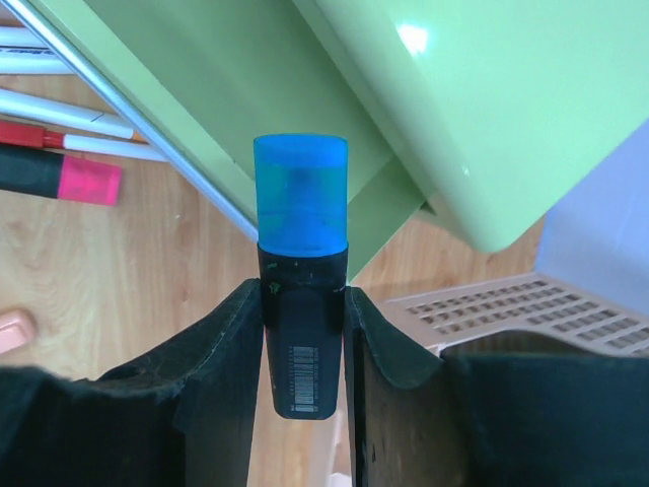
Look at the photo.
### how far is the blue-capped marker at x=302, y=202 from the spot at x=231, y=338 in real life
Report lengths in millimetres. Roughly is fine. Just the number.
42

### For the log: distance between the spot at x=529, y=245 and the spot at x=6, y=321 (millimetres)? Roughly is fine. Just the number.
536

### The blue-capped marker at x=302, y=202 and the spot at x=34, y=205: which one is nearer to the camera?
blue-capped marker at x=302, y=202

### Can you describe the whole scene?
A dark gripper holds a black marker with a translucent blue cap above a wood-grain surface. Pens and a pink-and-black marker lie to the left, next to a light green container or drawer. A pale basket with slotted holes sits at the lower right.

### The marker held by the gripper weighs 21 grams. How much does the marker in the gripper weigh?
21 grams

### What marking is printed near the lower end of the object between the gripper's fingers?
It has a pale barcode printed on its dark surface.

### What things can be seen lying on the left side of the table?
Several pens, a pink-ended marker and a small pink object

